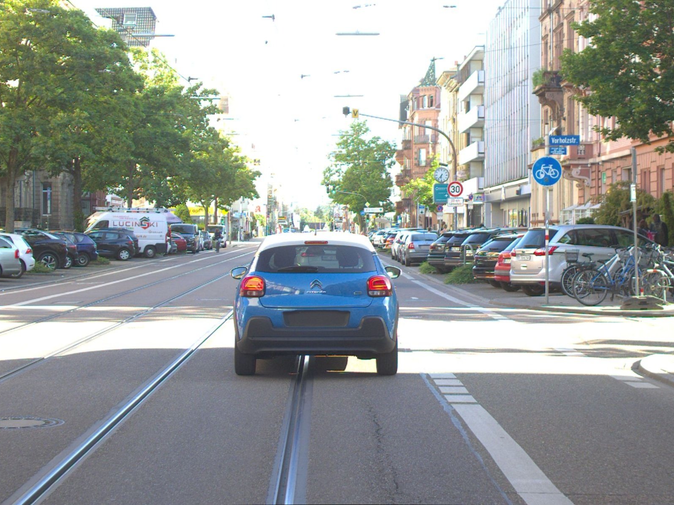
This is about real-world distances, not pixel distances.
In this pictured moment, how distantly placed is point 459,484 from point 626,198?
154ft

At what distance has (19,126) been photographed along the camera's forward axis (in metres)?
45.1

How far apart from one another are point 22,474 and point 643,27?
111 ft

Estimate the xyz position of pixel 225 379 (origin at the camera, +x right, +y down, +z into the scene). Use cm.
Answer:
(-113, 127, 1460)

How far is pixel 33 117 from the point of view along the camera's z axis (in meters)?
46.1

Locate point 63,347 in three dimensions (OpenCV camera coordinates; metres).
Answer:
(-3.53, 1.22, 18.69)

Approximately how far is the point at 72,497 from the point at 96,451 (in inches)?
68.5

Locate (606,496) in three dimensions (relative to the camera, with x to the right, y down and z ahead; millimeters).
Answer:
(1563, 1406, 8370)

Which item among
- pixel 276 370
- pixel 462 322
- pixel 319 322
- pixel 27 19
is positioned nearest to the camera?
pixel 319 322

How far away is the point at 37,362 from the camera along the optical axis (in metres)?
16.4

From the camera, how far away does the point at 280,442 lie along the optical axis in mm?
10384

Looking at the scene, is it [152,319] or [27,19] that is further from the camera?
[27,19]

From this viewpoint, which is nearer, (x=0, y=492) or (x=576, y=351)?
(x=0, y=492)

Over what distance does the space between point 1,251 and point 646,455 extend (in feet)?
109

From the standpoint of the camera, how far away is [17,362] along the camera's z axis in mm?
16341

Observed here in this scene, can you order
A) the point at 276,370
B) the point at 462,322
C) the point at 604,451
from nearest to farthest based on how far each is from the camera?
the point at 604,451 < the point at 276,370 < the point at 462,322

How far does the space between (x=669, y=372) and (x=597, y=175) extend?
51526 mm

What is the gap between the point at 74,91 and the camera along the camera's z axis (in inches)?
1940

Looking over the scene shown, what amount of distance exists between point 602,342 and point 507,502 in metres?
11.8

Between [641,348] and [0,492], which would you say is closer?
[0,492]

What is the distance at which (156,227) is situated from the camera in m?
76.8

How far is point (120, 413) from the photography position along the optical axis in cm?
1203

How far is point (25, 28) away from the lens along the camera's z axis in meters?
45.1
